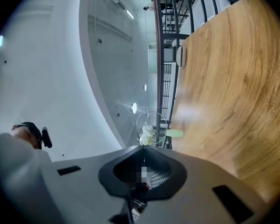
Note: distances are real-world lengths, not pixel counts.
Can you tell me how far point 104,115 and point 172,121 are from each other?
4.599ft

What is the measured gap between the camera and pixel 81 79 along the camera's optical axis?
1.10 metres

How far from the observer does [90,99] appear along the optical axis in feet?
4.40

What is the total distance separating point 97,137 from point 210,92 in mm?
3183

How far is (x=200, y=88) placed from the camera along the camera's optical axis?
25.5cm

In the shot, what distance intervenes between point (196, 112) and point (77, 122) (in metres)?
3.25

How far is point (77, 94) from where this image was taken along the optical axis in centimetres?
137.4

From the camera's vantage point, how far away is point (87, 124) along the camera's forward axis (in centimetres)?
211.0

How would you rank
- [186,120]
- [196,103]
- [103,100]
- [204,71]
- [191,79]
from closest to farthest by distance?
[204,71] < [196,103] < [191,79] < [186,120] < [103,100]

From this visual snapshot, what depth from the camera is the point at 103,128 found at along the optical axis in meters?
1.91

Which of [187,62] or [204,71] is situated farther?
[187,62]

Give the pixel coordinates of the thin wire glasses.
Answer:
[150, 129]

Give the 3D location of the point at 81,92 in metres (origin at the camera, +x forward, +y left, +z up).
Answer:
(1.304, 1.245, 0.400)

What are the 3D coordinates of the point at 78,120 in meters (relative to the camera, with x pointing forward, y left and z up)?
(2.144, 2.176, -0.312)

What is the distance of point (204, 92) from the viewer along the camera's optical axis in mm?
223

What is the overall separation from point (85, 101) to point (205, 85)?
1966 mm

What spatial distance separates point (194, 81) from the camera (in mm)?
306

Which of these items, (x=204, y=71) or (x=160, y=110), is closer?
(x=204, y=71)
